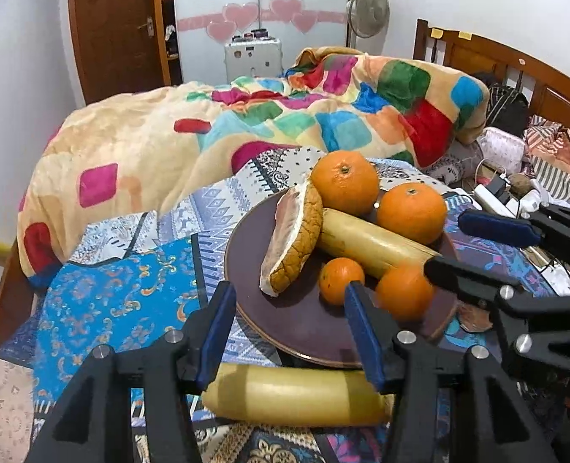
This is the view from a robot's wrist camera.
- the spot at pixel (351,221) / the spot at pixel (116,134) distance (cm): 56.2
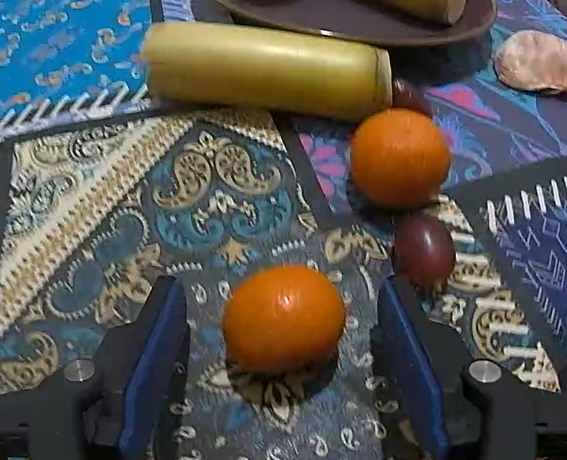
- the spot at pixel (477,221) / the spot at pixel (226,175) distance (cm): 9.9
